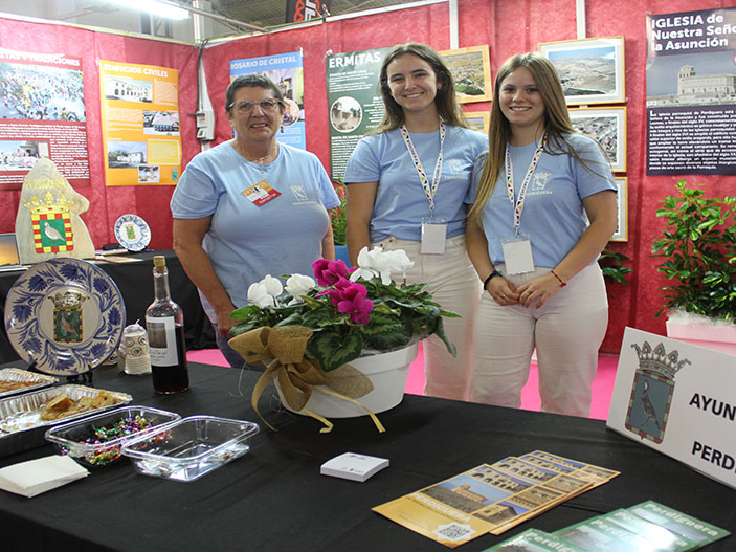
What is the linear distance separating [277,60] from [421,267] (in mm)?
3782

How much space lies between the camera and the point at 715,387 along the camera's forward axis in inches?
42.2

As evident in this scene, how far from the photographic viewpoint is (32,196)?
4492 mm

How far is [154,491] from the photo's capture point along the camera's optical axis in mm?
1109

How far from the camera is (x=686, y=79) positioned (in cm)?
396

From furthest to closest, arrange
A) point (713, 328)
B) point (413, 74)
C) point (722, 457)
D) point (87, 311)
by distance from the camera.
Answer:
point (713, 328) → point (413, 74) → point (87, 311) → point (722, 457)

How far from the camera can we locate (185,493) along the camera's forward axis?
3.59 ft

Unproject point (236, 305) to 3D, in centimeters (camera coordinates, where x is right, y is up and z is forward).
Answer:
(-41, -9, 212)

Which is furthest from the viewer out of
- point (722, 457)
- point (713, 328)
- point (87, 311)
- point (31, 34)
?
point (31, 34)

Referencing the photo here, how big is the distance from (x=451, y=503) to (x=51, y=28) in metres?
5.14

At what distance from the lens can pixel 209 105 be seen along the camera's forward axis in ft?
19.4

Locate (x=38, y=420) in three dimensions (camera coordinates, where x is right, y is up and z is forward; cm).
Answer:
(-69, -30, 142)

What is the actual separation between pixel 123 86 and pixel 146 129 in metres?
0.37

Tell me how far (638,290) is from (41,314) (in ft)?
12.0

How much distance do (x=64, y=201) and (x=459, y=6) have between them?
300cm

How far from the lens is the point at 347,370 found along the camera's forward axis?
131cm

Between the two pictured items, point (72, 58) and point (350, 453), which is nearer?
point (350, 453)

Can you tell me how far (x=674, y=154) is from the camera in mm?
4066

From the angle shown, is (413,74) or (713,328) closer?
(413,74)

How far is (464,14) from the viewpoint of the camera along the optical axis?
460cm

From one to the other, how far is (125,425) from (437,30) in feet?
13.4

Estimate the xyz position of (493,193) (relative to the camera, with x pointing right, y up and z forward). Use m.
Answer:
(0.40, 0.26, 2.14)
